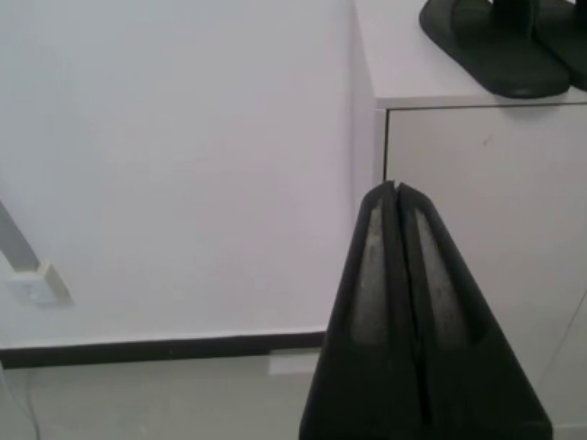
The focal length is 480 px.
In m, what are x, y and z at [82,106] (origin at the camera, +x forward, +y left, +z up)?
(0.733, 0.306, 0.166)

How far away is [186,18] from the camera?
64.5 centimetres

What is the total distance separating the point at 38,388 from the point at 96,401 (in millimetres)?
142

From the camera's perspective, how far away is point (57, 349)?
1120mm

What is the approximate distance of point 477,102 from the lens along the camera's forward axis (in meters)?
0.371

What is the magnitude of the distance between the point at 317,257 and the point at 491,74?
0.605m

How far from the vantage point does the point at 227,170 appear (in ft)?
2.627

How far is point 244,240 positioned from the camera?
35.60 inches

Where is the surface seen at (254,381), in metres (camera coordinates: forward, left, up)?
(1.092, 0.084, -0.368)

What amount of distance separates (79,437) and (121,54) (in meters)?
0.810

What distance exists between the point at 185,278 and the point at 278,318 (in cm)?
22.7

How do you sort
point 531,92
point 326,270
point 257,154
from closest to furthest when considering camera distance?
1. point 531,92
2. point 257,154
3. point 326,270

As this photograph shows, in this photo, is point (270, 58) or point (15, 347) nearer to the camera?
point (270, 58)

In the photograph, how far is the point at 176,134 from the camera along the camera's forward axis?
0.758 metres

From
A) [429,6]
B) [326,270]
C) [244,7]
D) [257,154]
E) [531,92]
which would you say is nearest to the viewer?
[531,92]

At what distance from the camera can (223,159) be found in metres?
0.786

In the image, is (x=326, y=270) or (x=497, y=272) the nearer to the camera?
(x=497, y=272)

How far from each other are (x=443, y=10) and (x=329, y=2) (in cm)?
21.9

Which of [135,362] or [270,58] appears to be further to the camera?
[135,362]

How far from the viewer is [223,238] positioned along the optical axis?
903 mm

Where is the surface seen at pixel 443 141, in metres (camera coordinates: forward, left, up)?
(0.395, -0.131, 0.068)

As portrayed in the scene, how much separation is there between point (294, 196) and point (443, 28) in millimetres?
446

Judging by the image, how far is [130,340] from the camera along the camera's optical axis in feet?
3.659
